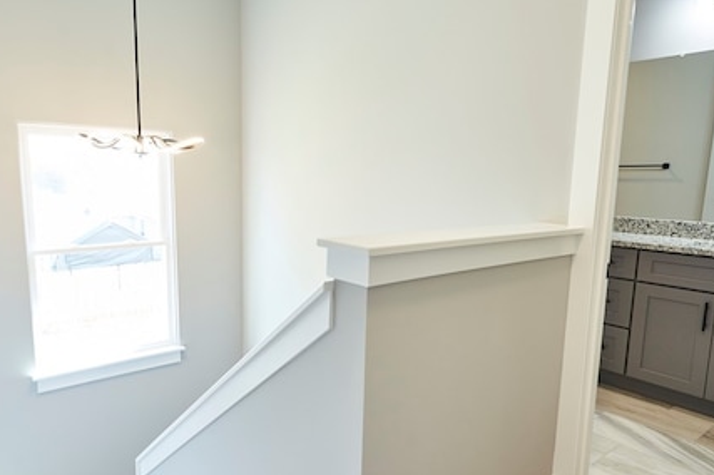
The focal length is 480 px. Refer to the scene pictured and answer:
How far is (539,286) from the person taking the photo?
5.09 ft

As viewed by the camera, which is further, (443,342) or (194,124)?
(194,124)

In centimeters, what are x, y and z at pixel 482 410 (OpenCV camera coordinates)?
(37, 51, 144)

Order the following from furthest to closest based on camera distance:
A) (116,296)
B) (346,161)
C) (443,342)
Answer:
1. (116,296)
2. (346,161)
3. (443,342)

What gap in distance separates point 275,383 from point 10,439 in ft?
7.56

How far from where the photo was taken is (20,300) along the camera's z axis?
8.49ft

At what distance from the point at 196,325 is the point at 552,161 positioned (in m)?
2.54

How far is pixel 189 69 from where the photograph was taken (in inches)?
118

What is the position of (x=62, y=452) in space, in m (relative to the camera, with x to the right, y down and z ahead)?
(-1.80, 1.31, 2.77)

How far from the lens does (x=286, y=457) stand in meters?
1.30

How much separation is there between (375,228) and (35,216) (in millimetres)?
1960

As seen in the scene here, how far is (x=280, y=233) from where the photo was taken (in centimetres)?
305

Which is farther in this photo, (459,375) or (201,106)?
(201,106)

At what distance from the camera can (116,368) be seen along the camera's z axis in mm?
2917

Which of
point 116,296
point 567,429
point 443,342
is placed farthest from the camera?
point 116,296

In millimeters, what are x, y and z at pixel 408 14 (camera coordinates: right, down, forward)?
(218, -972, 2121)

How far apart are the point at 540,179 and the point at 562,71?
0.36m

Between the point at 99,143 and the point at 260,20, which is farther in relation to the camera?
the point at 260,20

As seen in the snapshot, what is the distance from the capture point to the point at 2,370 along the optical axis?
254 cm

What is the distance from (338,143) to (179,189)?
120 centimetres

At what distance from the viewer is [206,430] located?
1.65m

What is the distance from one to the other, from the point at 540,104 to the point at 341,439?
4.26 ft

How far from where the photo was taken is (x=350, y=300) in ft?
3.55
